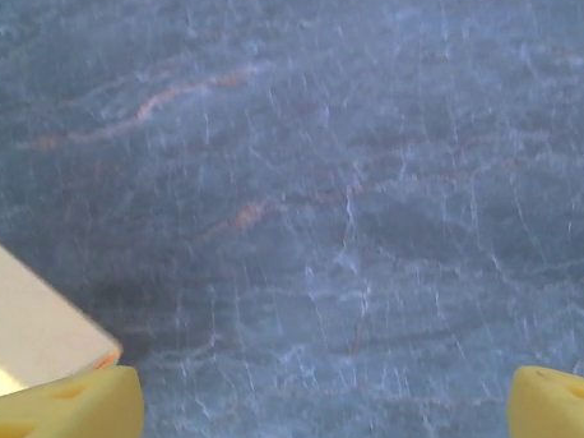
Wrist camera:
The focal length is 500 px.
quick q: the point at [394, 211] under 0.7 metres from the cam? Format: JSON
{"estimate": true}
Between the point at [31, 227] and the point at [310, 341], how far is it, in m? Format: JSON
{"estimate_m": 0.203}
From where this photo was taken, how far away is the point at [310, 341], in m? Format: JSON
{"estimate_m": 0.270}
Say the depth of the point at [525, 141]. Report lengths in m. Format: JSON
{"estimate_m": 0.276}
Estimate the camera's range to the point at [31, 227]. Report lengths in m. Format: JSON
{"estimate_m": 0.338}
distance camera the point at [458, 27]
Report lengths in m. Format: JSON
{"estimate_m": 0.311}
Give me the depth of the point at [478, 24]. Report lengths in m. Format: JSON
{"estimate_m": 0.308}
